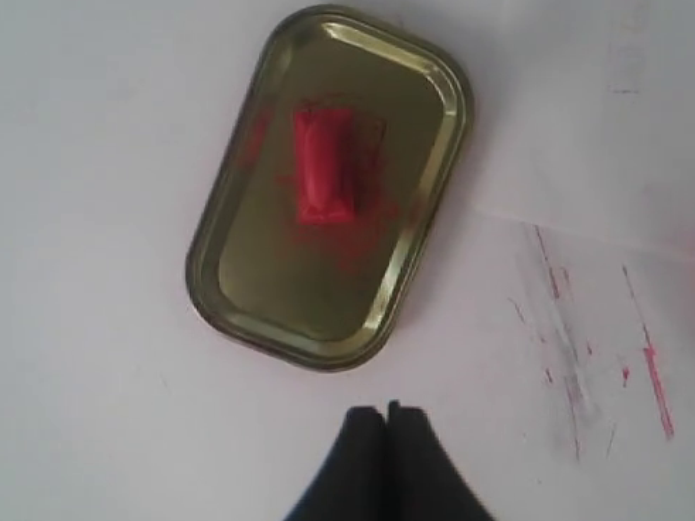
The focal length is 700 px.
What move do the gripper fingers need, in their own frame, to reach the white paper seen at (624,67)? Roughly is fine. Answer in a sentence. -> The white paper seen at (624,67) is 10 cm to the right, 5 cm up and 19 cm forward.
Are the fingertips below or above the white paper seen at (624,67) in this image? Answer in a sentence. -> The fingertips appear below the white paper seen at (624,67) in the image.
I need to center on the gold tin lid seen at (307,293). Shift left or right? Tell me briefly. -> Easy: left.
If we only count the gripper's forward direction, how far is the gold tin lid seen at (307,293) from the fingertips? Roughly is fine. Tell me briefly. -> The gold tin lid seen at (307,293) is 16 cm ahead.
